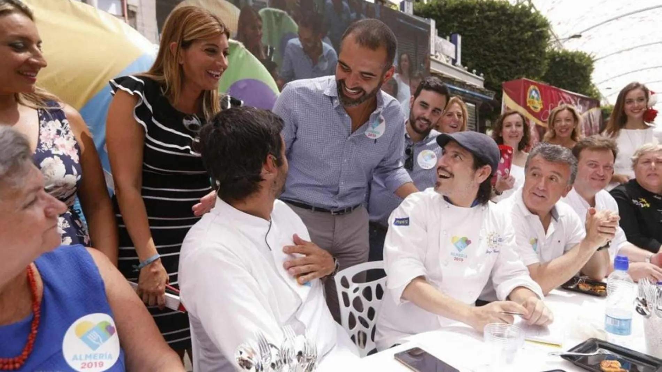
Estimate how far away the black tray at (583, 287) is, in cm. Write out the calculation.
Edges: (561, 285), (606, 294)
True size ≈ 25.7 cm
Size in the image = sqrt((606 - 561)^2 + (294 - 285)^2) = 46 px
Focal length ≈ 430 px
Distance = focal length * true size / size in the image = 430 * 25.7 / 46 = 240.2 cm
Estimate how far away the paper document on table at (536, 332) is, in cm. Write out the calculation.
Edges: (515, 323), (563, 325)
True size ≈ 18.8 cm
Size in the image = sqrt((563 - 515)^2 + (325 - 323)^2) = 48 px
Distance = focal length * true size / size in the image = 430 * 18.8 / 48 = 168.4 cm
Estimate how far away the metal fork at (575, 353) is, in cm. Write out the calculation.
Edges: (549, 355), (609, 351)
True size ≈ 20.8 cm
Size in the image = sqrt((609 - 549)^2 + (355 - 351)^2) = 60 px
Distance = focal length * true size / size in the image = 430 * 20.8 / 60 = 149.1 cm
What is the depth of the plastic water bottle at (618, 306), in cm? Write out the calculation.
Edges: (623, 255), (617, 344)
True size ≈ 37.3 cm
Size in the image = sqrt((623 - 617)^2 + (344 - 255)^2) = 89 px
Distance = focal length * true size / size in the image = 430 * 37.3 / 89 = 180.2 cm
